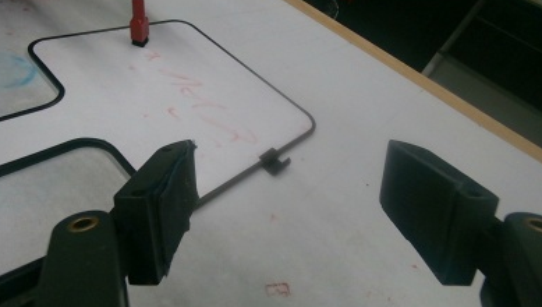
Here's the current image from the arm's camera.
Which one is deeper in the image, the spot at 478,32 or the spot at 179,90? spot at 478,32
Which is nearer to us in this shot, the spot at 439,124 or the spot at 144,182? spot at 144,182
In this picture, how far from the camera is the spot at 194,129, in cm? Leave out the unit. 22.6
